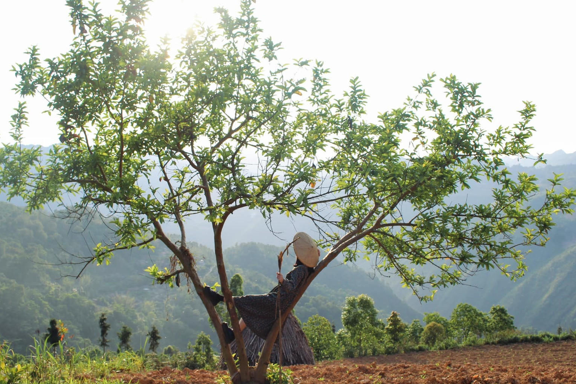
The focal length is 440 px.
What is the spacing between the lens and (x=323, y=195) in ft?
12.3

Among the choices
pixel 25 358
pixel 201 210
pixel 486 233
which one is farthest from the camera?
pixel 25 358

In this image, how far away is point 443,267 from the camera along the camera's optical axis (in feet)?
14.2

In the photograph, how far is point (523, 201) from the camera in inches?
165

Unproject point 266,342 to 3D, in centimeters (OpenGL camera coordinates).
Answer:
(-23, -156, -446)

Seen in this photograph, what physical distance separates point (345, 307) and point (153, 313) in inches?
2270

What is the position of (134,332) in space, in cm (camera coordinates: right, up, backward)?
(-1754, -1608, -4930)

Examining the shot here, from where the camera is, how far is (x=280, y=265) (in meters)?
4.30

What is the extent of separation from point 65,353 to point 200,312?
51745 millimetres

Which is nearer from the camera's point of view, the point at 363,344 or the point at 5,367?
the point at 5,367

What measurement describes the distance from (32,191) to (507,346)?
29.9ft

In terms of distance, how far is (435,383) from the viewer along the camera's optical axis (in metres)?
4.35

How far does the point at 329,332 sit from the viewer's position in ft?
35.8

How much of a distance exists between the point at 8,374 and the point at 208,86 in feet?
8.90

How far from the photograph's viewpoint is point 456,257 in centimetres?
417

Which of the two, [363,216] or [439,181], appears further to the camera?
[363,216]

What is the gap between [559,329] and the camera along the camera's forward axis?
9.88 m

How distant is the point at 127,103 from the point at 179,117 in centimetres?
43

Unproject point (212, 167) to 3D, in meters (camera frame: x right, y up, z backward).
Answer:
(-0.63, 0.20, -3.61)

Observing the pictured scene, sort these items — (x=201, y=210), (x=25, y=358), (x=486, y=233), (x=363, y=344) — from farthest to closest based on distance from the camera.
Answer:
(x=363, y=344)
(x=25, y=358)
(x=486, y=233)
(x=201, y=210)

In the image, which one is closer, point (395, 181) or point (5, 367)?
point (395, 181)

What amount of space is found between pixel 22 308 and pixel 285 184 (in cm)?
5358

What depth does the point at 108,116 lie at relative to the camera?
12.6ft
